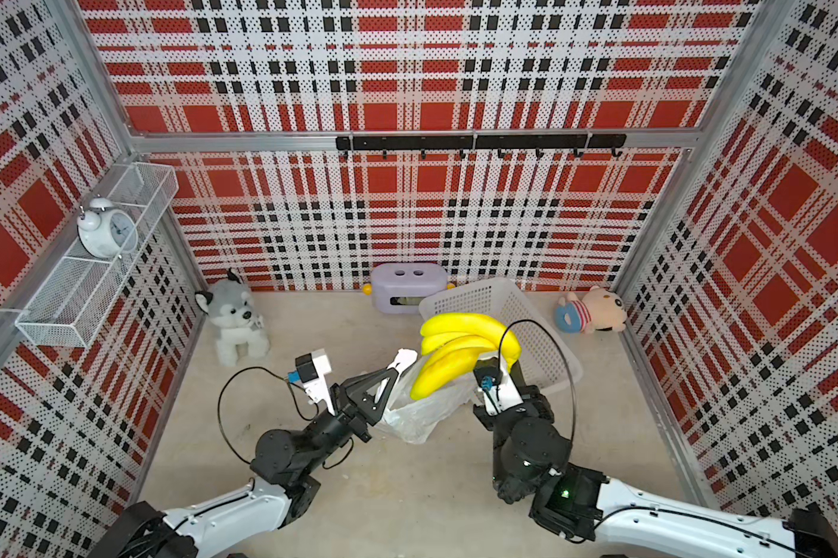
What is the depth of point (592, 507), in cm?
51.8
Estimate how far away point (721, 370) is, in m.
0.895
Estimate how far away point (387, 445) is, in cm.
95.1
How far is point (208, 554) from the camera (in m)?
0.486
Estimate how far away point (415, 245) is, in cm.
117.6
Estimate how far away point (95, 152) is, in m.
0.835
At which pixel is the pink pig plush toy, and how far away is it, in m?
(600, 309), 1.105 m
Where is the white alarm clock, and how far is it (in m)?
(106, 231), 0.707 m
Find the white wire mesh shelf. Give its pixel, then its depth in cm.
(71, 302), 70.7 cm
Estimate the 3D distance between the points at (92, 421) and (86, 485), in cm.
11.5
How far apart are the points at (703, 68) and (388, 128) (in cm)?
61.2
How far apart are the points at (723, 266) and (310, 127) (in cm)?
89.4
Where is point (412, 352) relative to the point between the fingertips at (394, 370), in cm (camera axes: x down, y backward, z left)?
-2.7, 0.9, -2.7
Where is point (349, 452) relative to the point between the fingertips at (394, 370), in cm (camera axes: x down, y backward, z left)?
13.0, -3.0, 7.0
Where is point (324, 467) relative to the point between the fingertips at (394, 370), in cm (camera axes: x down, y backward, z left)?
15.8, -4.1, 11.1
